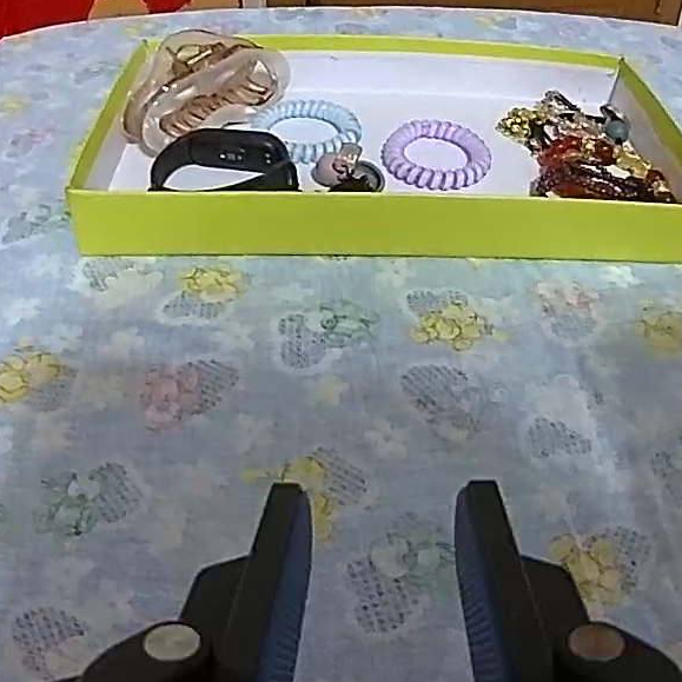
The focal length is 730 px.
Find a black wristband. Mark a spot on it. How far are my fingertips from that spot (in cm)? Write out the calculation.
Where the fingertips would meet: pixel (378, 504), depth ≈ 13.1 cm
Black wristband: pixel (256, 152), depth ≈ 32.1 cm
Forward = object depth - fingertip depth = 32.1 - 13.1 = 19.0 cm
Right of the fingertips ≈ -5.6 cm
Down from the fingertips ≈ -10.9 cm
Total distance = √(forward² + right² + down²) = √(19.0² + (-5.6)² + (-10.9)²) = 22.6 cm
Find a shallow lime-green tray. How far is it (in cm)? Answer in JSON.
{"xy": [111, 222], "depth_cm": 27.7}
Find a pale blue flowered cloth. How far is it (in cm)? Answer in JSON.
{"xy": [26, 434], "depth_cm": 22.3}
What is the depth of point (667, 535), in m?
0.212
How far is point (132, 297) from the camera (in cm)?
27.4
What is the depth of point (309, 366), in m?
0.253
